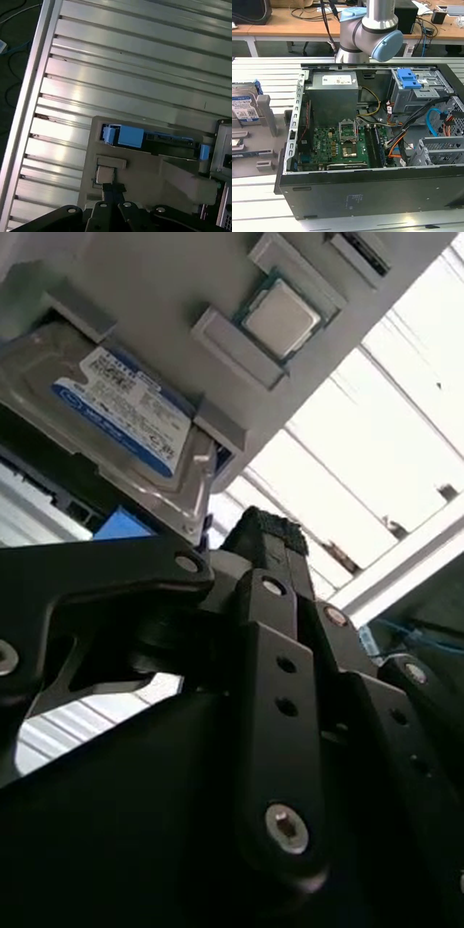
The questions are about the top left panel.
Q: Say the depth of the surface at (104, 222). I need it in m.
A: roughly 0.092 m
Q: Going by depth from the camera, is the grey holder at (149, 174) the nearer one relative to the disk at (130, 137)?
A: no
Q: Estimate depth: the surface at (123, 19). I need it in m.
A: roughly 0.388 m
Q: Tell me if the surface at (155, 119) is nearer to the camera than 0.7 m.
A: yes
